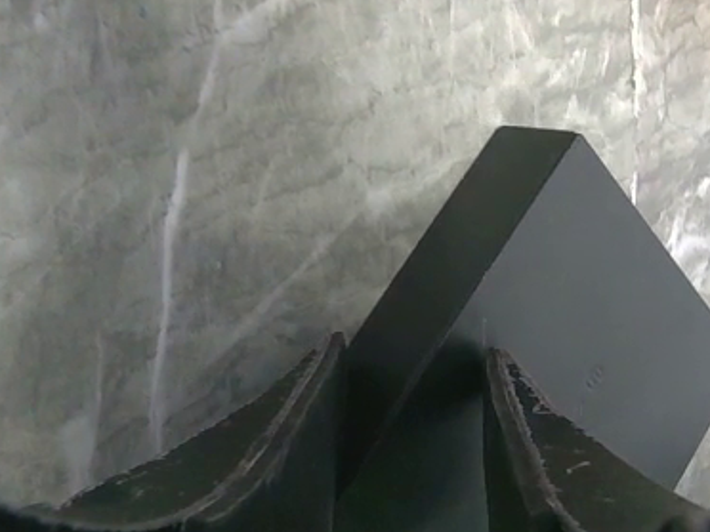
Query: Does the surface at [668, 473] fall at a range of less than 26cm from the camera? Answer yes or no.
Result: Yes
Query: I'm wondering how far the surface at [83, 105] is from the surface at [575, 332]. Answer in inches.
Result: Estimated: 4.2in.
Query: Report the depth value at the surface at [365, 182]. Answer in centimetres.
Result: Somewhere near 15.6cm.
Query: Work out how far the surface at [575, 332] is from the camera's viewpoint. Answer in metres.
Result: Depth: 0.161m.
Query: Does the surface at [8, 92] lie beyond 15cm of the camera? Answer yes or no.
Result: No
